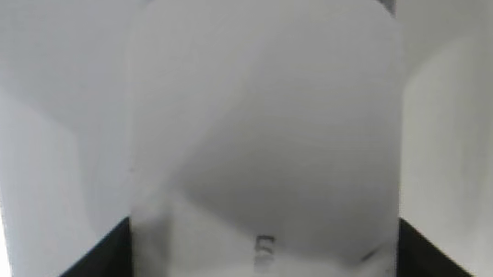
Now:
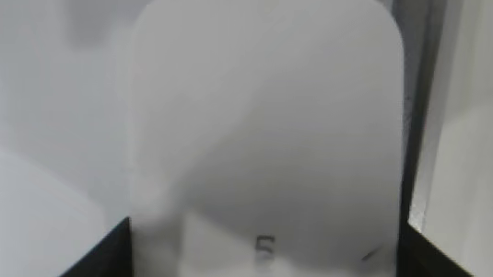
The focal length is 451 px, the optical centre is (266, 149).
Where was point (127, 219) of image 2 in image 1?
on the gripper
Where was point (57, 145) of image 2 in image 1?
[67, 68]
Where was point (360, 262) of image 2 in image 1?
moved
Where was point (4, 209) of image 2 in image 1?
[25, 131]
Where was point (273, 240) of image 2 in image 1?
moved
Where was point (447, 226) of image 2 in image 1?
[425, 125]
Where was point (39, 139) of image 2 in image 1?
[50, 63]
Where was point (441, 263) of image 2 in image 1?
on the gripper
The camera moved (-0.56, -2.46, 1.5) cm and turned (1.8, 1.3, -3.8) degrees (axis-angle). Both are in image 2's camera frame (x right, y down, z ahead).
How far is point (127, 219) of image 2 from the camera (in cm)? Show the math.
In image 1: it moves with the camera, so can't triangulate
Estimated depth: about 10.8 cm
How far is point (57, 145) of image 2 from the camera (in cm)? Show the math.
In image 1: (67, 68)
Lens distortion: small
With the camera's turn undone = (67, 68) rotated by (-1.8, -1.3, 3.8) degrees = (61, 68)
Disparity in y = 68 - 145 = -77 px
Pixels from centre = 68 - 149 = -81 px
Depth = (focal length * move down - pixels from centre * move ahead) / disparity = (451 * (-2.46) - (-81) * 1.5) / (-77) = (-1109.46 - (-121.5)) / (-77) = -987.96 / (-77) = 12.8 cm
